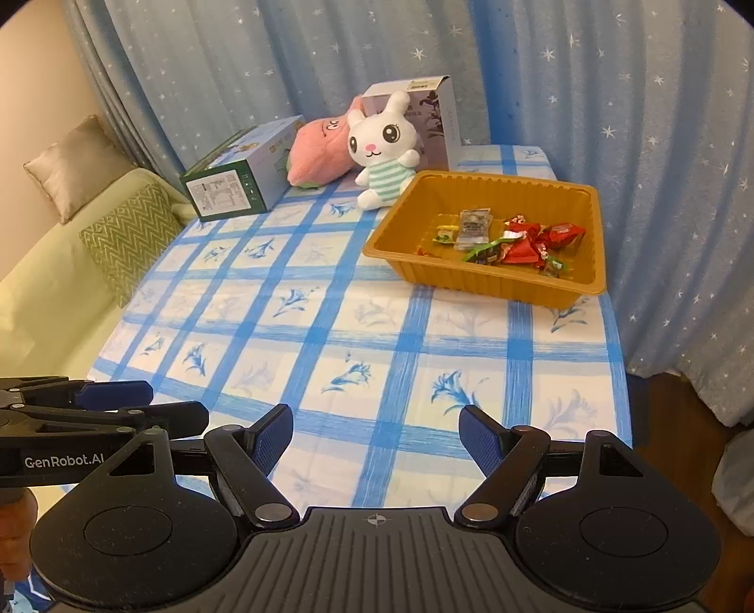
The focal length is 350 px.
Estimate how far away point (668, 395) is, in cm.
92.4
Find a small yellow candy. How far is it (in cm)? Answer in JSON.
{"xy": [446, 233], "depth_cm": 47.8}
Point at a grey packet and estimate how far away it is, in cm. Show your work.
Location: (473, 226)
Endpoints: (458, 227), (489, 231)
Size in the image = sqrt((489 - 458)^2 + (231 - 227)^2) = 31 px
Actual size: about 4.2 cm
Distance = focal length * actual size / size in the image = 350 * 4.2 / 31 = 47.4 cm
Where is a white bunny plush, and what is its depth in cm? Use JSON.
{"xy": [384, 153], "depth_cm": 50.7}
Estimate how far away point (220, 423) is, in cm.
38.2
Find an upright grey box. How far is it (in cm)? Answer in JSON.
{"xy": [435, 123], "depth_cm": 51.2}
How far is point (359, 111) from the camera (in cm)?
53.9
